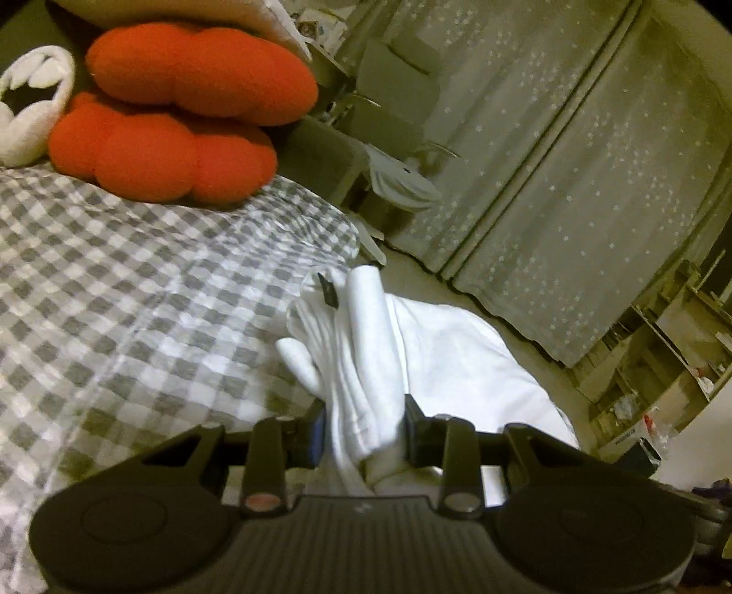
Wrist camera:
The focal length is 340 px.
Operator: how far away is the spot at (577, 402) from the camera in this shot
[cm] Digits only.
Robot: 181.2
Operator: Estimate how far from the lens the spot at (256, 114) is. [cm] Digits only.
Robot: 36.5
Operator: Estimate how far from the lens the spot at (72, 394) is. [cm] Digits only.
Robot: 14.9
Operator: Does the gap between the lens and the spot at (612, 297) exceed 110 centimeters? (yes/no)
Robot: Yes
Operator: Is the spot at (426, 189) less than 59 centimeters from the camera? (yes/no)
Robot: No
